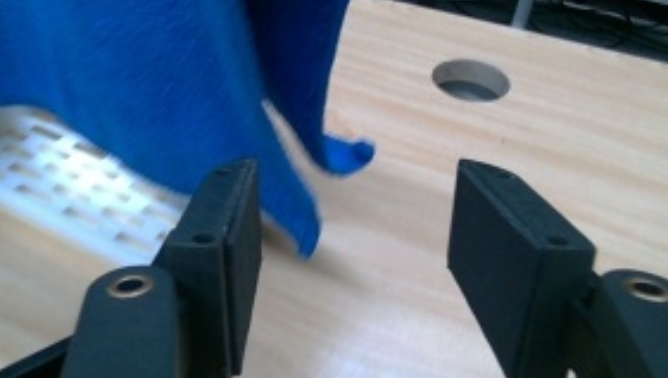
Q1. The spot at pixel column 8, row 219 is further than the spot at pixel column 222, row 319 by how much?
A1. 6.5 in

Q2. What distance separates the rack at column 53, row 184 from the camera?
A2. 9.4 in

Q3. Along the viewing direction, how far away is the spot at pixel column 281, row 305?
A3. 8.4 in

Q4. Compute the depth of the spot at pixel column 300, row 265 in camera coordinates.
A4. 9.0 in

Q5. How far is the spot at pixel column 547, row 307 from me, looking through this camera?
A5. 3.0 in

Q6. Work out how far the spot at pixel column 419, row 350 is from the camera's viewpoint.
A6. 7.9 in

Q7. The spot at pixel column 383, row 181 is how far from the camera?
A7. 10.5 in

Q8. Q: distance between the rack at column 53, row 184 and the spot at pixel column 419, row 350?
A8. 7.2 in

